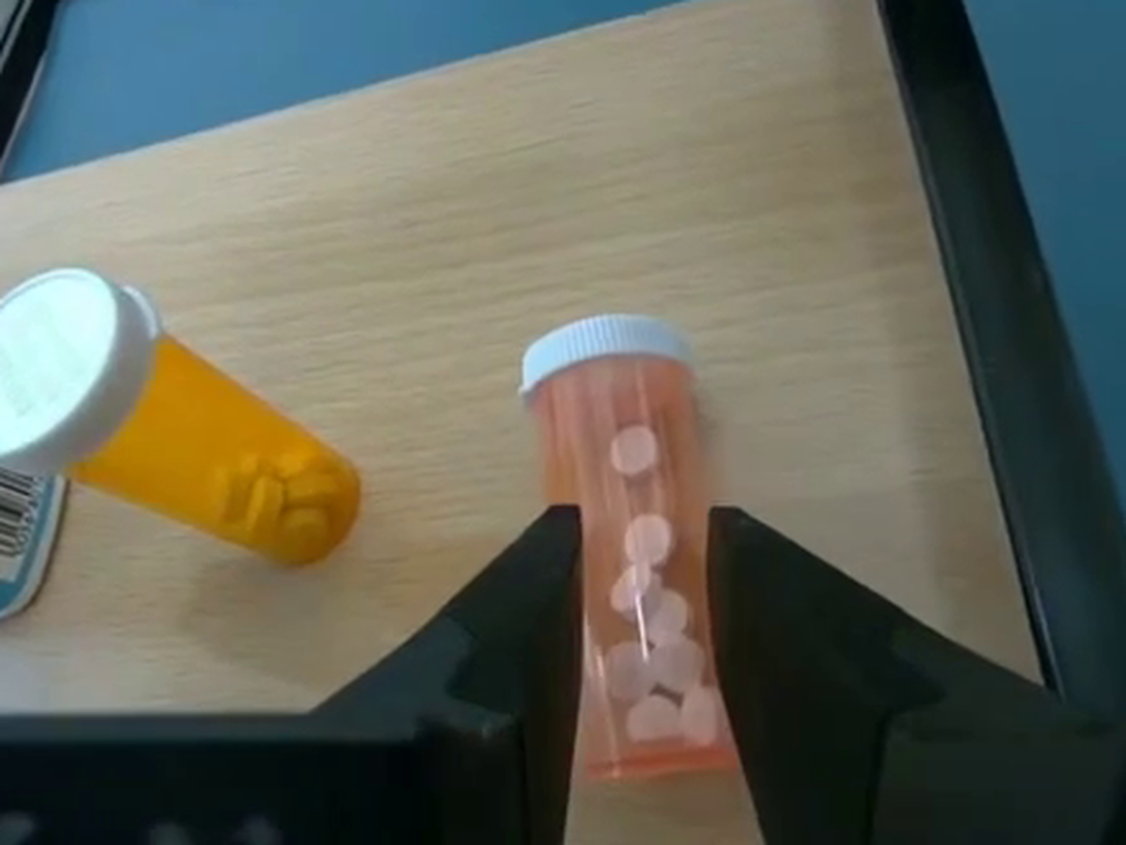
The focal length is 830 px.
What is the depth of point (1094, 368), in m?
0.258
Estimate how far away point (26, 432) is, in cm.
8.9
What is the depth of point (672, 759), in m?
0.105
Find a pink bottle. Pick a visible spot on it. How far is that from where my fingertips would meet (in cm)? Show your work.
Where the fingertips would meet: pixel (648, 542), depth ≈ 11.0 cm
Pink bottle: pixel (606, 366), depth ≈ 12.4 cm
Ahead = object depth − fingertip depth = 12.4 − 11.0 = 1.4 cm
Right of the fingertips ≈ -0.5 cm
Down from the fingertips ≈ -2.4 cm
Straight-line distance = √(ahead² + right² + down²) = √(1.4² + (-0.5)² + (-2.4)²) = 2.8 cm
